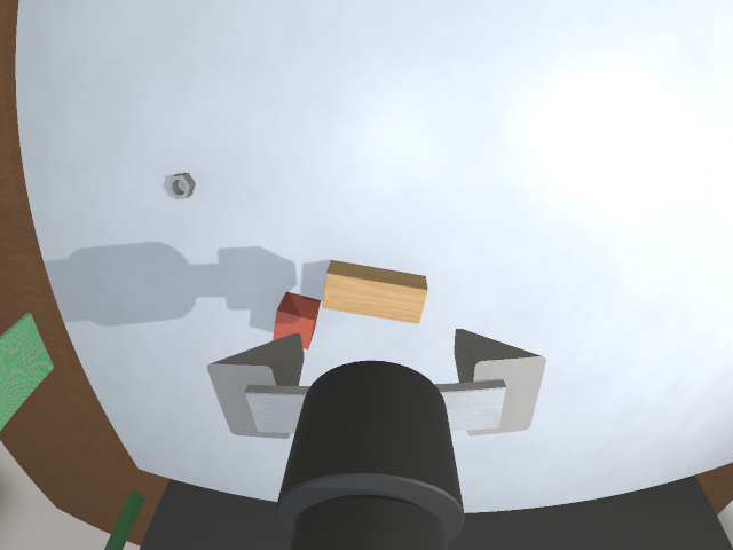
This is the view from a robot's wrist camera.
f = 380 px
A straight line from the nut @ column 176, row 189 to the block @ column 375, row 291 would be 18.3 centimetres long.
The block @ column 375, row 291 is at a depth of 28.5 centimetres.
distance from pixel column 84, row 214 to the cube @ column 297, row 317 is roughly 24.6 centimetres
As the crow flies, pixel column 230, row 285 to pixel column 163, row 63 is 19.9 centimetres.
In camera coordinates, the cube @ column 297, row 317 has a depth of 29.4 centimetres.
